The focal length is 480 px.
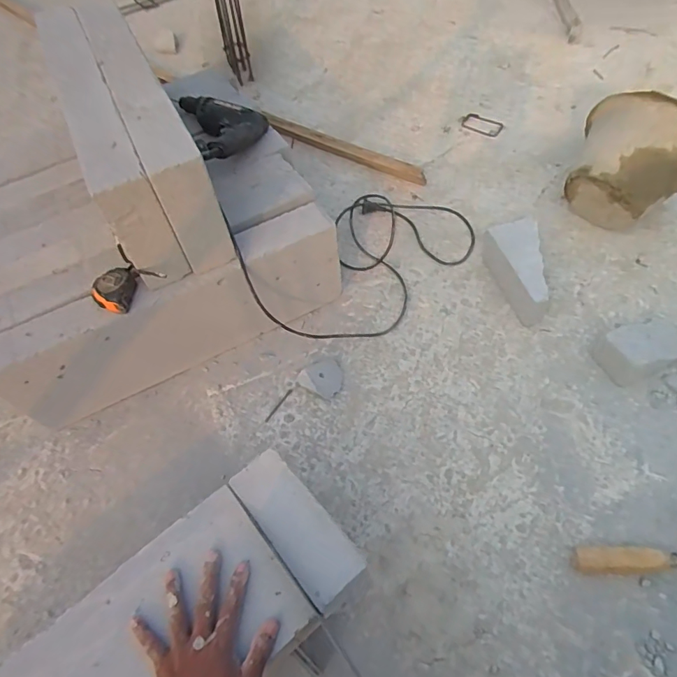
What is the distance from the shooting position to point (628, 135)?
35.37 inches

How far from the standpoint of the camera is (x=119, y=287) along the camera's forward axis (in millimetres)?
740

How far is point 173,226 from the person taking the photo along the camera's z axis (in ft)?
2.217

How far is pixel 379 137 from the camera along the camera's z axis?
1.262 meters

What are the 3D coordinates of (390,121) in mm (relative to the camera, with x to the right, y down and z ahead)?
(143, -594, 1309)

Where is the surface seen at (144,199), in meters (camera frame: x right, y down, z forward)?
(-0.254, -0.182, 0.621)

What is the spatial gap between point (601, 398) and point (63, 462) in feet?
3.037

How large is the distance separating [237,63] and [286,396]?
3.710 feet

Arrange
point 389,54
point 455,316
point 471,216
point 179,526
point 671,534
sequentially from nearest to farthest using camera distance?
point 179,526 → point 671,534 → point 455,316 → point 471,216 → point 389,54

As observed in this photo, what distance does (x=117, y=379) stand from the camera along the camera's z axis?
84.0cm

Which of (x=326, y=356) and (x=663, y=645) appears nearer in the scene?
(x=663, y=645)

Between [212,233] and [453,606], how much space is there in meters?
0.634

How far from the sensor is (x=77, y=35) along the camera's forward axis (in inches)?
32.50

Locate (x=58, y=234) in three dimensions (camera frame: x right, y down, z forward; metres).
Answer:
(-0.544, -0.202, 0.920)

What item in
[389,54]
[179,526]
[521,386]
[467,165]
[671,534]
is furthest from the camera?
[389,54]

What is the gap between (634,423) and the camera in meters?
0.791

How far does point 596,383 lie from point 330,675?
0.620 metres

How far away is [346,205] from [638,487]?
0.814 meters

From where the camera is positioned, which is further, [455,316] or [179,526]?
[455,316]

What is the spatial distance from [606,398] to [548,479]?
0.189 m

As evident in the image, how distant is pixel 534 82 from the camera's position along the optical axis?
4.518ft

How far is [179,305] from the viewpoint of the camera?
78.8 centimetres

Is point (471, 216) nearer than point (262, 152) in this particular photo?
No
